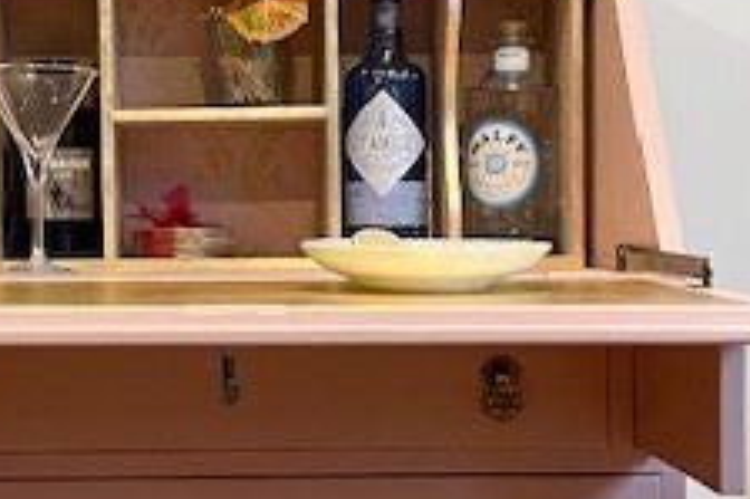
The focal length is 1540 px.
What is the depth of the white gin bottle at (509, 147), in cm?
165.9
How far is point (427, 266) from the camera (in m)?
1.306
